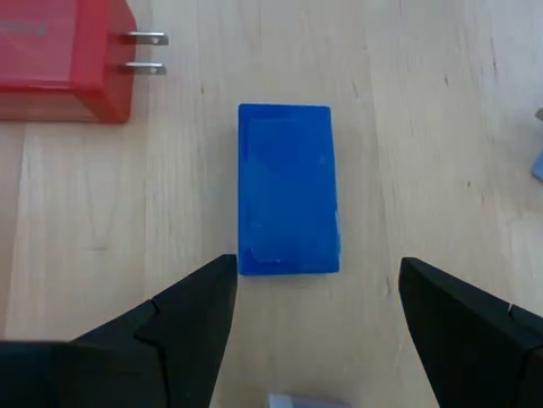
(1) Depth to point (398, 223), please.
Solution: 0.144 metres
(2) Depth to point (71, 312), please.
Solution: 0.132 metres
(3) Depth to point (242, 354), please.
Solution: 0.131 metres
